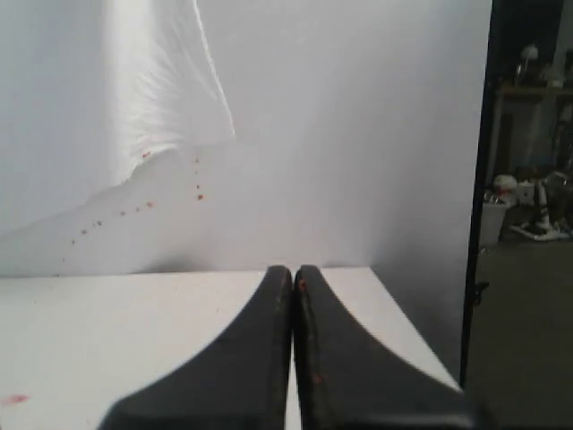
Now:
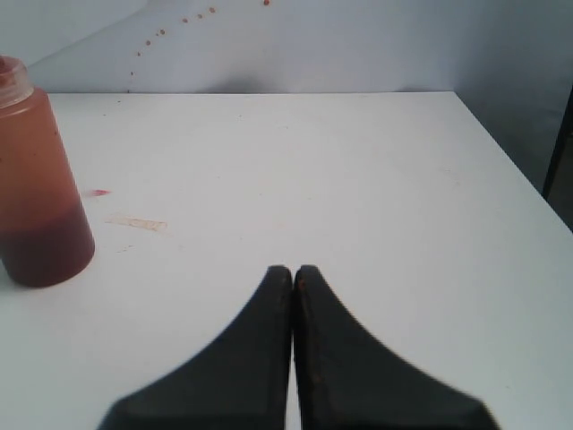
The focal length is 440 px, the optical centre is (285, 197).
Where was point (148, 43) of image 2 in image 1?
[84, 232]
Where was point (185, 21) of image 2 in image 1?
[123, 213]
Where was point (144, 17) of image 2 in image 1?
[83, 209]
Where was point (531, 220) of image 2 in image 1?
hidden
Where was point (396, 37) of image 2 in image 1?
[314, 223]
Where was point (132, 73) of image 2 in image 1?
[64, 259]
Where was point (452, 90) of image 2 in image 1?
[368, 266]
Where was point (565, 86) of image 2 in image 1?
[461, 261]
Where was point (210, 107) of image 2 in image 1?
[143, 290]
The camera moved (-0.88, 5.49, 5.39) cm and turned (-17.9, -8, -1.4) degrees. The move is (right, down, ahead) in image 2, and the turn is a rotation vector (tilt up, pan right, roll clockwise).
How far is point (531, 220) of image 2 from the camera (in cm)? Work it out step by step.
In image 1: hidden, so can't triangulate
Depth ≈ 43.7 cm
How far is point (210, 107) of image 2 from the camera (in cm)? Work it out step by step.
In image 1: (143, 290)
Lens distortion: small
Corrected for the turn = (143, 290) rotated by (17.9, 8, 1.4) degrees = (210, 147)
Parallax in y = 147 - 107 = 40 px
Pixels from centre = 147 - 197 = -50 px
Depth = (focal length × move down - pixels from centre × move ahead) / parallax = (440 × 5.49 - (-50) × 5.39) / 40 = (2415.6 - (-269.5)) / 40 = 2685.1 / 40 = 67.1 cm
